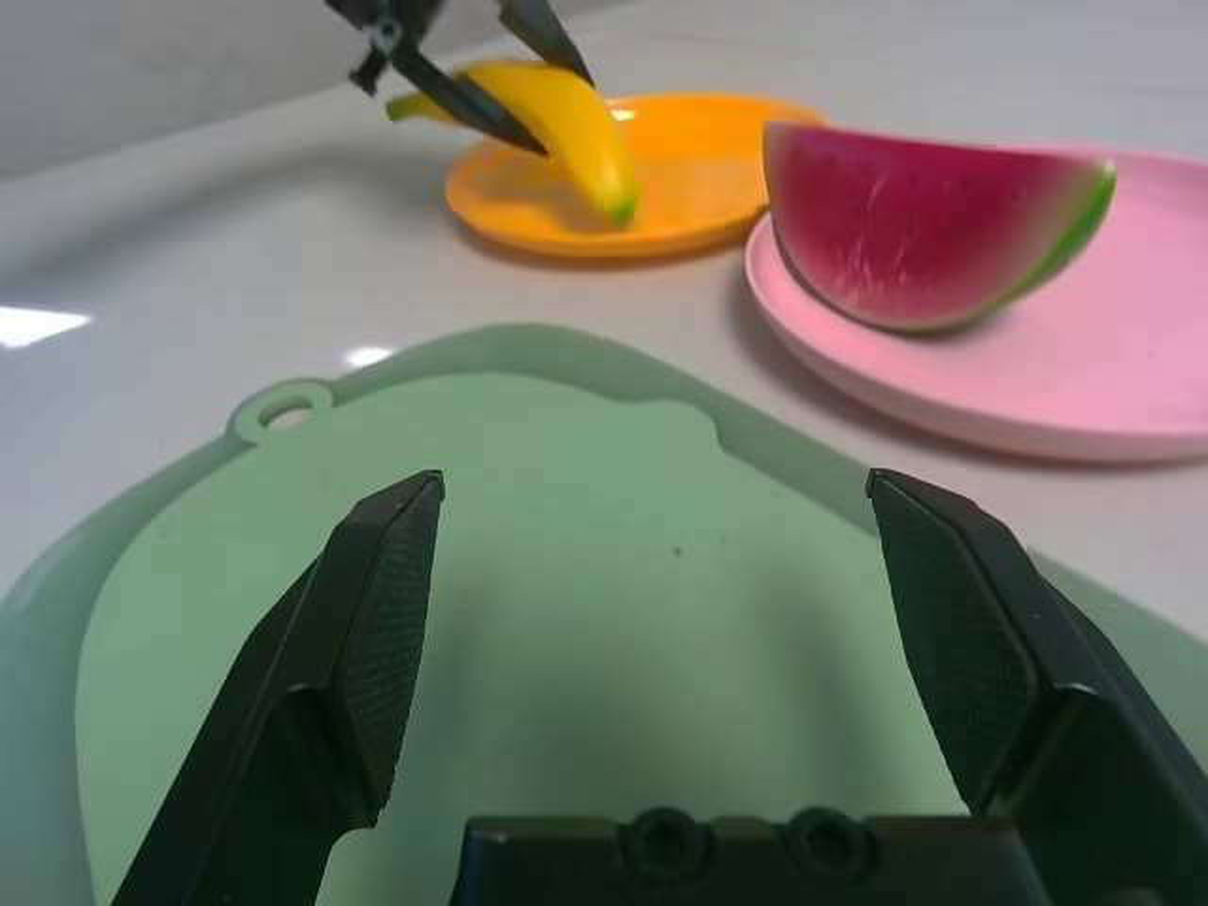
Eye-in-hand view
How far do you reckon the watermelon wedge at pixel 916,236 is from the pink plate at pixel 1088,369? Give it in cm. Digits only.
6.7
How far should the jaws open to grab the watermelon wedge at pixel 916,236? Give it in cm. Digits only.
5.6
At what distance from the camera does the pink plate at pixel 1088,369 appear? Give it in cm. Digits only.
22.9
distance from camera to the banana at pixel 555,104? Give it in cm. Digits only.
33.4
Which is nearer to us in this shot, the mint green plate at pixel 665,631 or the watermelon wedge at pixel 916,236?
mint green plate
